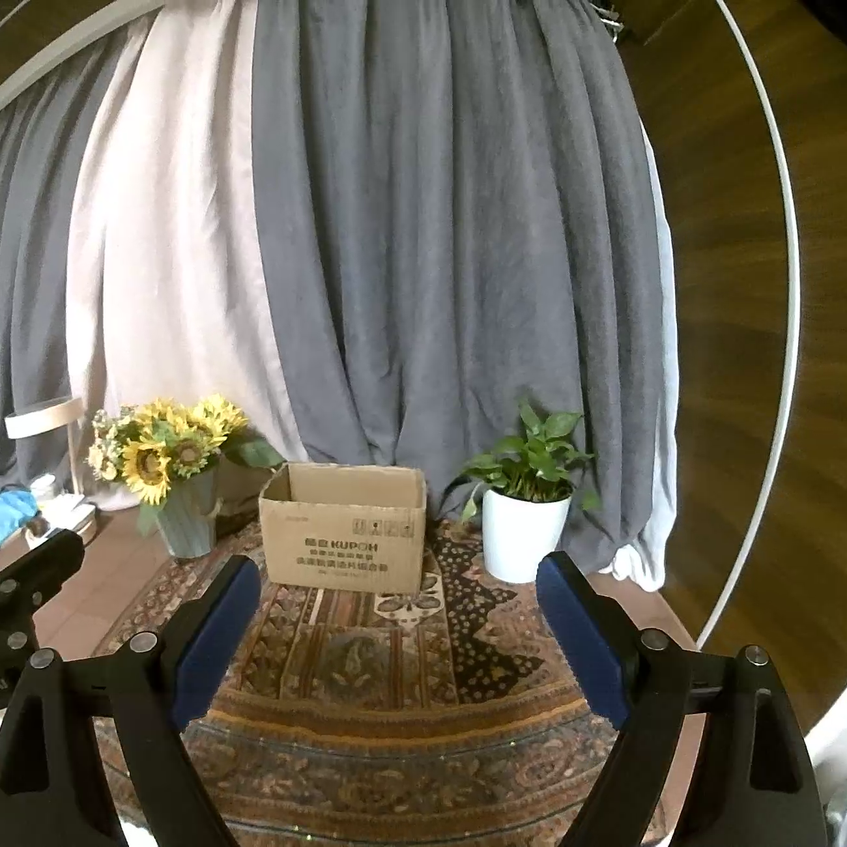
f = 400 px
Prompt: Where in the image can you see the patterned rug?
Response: (390, 685)

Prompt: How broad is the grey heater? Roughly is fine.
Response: There isn't a grey heater in this view.

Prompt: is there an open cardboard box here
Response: yes

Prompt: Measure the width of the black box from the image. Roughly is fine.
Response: No black box in view, so I can't say.

